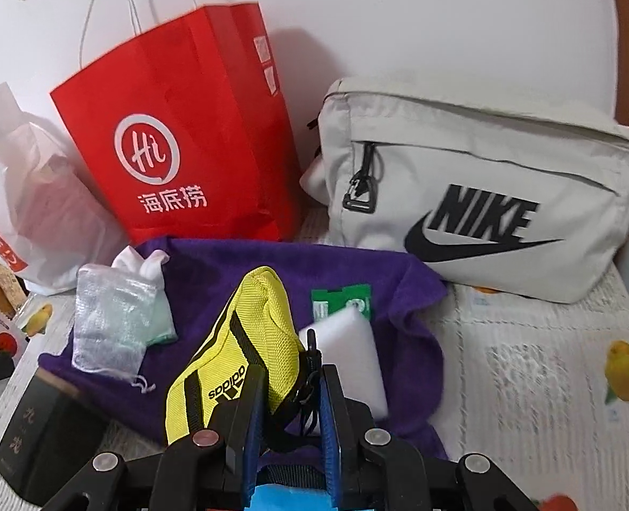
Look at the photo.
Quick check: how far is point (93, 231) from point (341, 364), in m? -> Around 0.38 m, point to point.
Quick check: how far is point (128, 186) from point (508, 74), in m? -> Around 0.48 m, point to point.
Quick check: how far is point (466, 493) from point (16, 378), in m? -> Around 0.52 m, point to point.
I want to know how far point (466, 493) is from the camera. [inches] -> Depth: 2 in.
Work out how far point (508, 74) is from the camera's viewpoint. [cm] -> Around 31 cm.
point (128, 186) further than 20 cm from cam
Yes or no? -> Yes.
